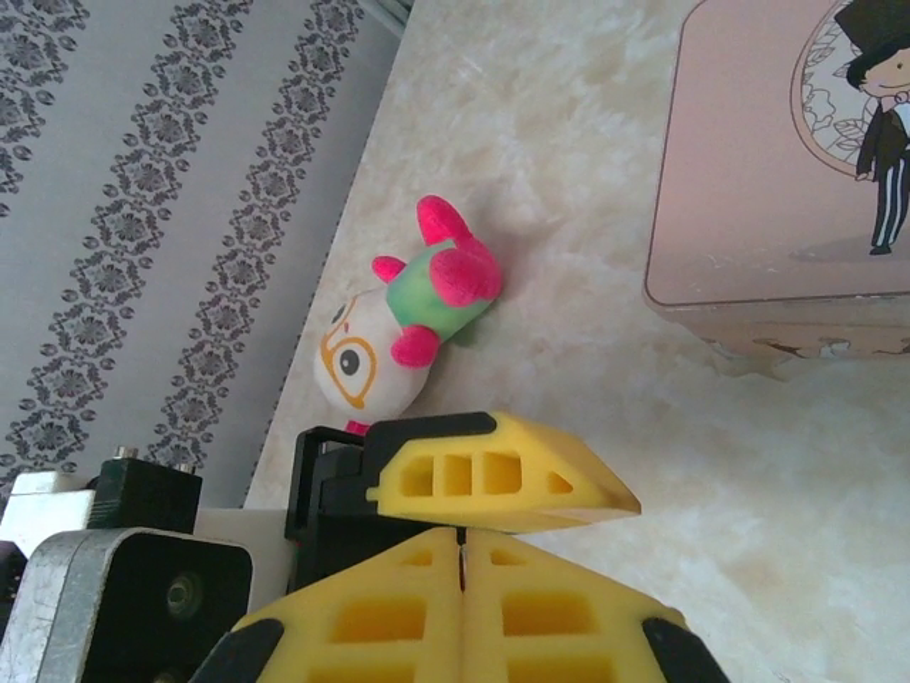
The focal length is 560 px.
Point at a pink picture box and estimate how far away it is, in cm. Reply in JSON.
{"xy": [778, 256], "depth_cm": 23.1}
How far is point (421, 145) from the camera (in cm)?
61.8
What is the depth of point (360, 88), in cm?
77.0
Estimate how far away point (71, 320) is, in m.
0.584
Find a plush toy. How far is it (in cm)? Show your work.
Location: (380, 345)
Edges: (333, 403), (470, 234)
Span in pixels = √((470 − 333)² + (403 − 234)²) = 218 px
Real span ≈ 18.0 cm
Depth = focal length × real span / span in pixels = 560 × 18.0 / 218 = 46.2 cm
